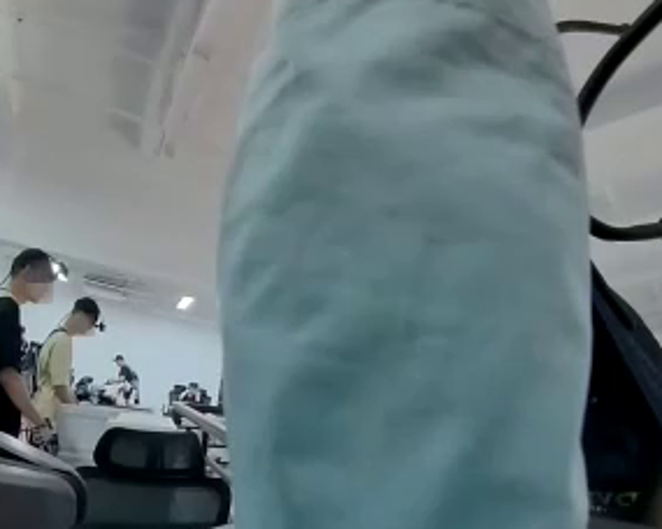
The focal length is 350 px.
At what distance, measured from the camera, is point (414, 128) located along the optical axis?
6.2 cm

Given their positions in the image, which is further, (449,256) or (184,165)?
(184,165)

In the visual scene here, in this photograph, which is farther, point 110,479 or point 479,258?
point 110,479

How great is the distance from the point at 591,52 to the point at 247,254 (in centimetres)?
322.5

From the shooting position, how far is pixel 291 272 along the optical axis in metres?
0.067

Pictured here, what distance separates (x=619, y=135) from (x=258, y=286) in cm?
374.1

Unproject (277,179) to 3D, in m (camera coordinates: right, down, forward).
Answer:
(-0.011, -0.017, 0.072)

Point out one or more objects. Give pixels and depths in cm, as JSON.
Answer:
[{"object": "umbrella", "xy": [407, 367], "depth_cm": 5.3}]

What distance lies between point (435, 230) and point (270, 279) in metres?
0.032

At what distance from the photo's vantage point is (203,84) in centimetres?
301.3

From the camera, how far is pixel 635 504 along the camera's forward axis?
0.128 m

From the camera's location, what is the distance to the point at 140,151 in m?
3.930

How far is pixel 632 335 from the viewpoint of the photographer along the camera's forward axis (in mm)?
166

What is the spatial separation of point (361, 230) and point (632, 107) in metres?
3.564

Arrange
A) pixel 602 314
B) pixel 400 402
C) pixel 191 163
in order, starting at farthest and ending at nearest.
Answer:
pixel 191 163 > pixel 602 314 > pixel 400 402

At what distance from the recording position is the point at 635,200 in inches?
116.84

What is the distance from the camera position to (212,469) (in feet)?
3.470

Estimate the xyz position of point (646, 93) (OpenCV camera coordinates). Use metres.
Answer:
(2.403, -1.578, 2.104)
